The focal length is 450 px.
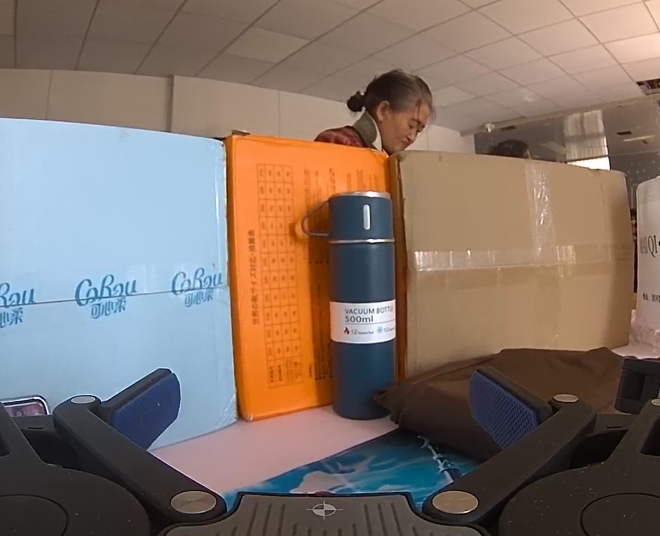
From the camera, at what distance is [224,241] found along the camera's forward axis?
1.331 ft

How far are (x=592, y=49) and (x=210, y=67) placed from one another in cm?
349.7

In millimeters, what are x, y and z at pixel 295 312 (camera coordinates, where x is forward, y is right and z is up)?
(451, -35, -45)

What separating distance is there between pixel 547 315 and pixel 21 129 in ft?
2.027

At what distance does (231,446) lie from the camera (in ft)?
1.190

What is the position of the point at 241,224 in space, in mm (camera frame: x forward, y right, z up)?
(419, -84, 41)

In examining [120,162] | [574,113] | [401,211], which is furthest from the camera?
[574,113]

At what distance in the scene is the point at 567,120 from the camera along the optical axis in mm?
4910

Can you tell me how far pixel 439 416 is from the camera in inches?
13.14

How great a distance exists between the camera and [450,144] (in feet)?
18.419

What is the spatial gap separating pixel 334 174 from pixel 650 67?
14.802 feet

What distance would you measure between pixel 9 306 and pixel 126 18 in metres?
3.286

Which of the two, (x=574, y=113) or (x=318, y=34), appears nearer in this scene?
(x=318, y=34)

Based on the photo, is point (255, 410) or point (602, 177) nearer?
point (255, 410)

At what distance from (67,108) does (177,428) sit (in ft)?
13.029

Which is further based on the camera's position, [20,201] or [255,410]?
[255,410]

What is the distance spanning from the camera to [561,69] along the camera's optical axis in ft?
11.882

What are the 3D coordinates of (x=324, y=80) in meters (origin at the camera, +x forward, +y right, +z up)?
(4.248, -0.052, 1.897)

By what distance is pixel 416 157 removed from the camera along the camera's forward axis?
50.2cm

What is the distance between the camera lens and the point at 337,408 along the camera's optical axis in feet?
1.429

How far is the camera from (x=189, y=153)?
14.79 inches

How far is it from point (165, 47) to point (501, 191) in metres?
3.575

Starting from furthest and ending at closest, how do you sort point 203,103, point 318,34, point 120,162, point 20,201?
1. point 203,103
2. point 318,34
3. point 120,162
4. point 20,201
